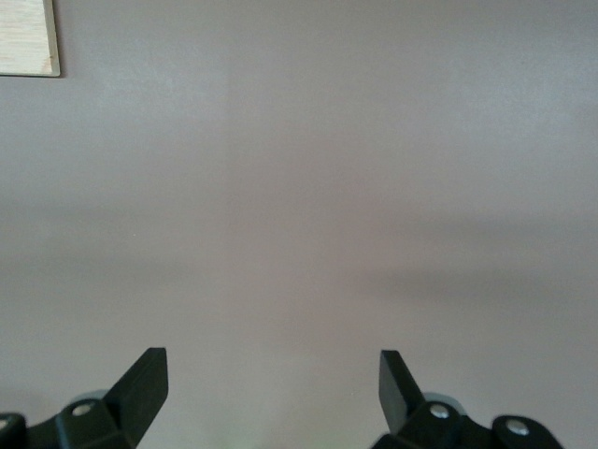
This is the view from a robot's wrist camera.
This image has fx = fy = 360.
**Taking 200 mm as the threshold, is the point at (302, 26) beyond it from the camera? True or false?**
true

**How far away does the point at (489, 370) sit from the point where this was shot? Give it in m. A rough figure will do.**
0.56 m or so.

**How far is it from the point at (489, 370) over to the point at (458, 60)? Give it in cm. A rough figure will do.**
My estimate is 46 cm.

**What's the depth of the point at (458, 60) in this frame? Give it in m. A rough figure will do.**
About 0.46 m from the camera.

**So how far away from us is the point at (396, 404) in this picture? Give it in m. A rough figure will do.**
The depth is 0.12 m.

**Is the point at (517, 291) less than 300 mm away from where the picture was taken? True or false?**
false

